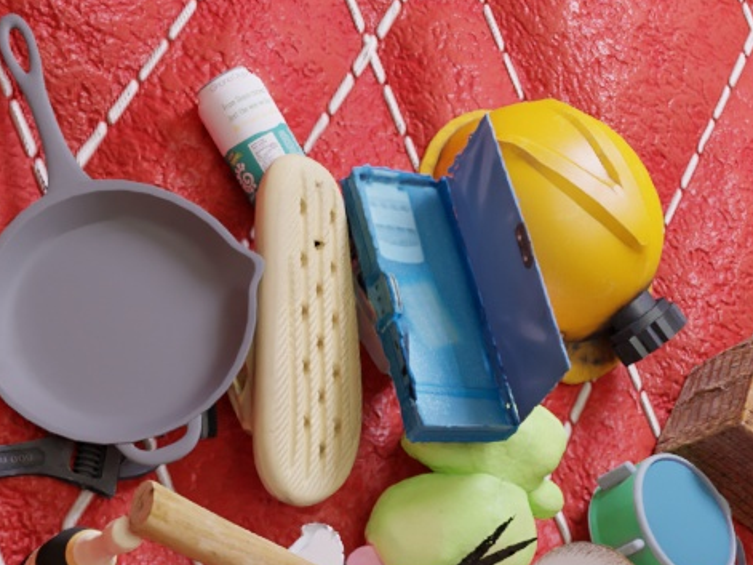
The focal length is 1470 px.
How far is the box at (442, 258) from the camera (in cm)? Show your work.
Edges: (417, 173), (500, 441)
True size ≈ 20.5 cm
Size in pixels = √((500 − 417)² + (441 − 173)²) = 281 px
Depth = focal length × true size ÷ size in pixels = 1470 × 20.5 ÷ 281 = 107.2 cm
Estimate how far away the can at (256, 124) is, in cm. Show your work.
Edges: (203, 86), (259, 185)
True size ≈ 8.8 cm
Size in pixels = √((259 − 203)² + (185 − 86)²) = 114 px
Depth = focal length × true size ÷ size in pixels = 1470 × 8.8 ÷ 114 = 113.5 cm
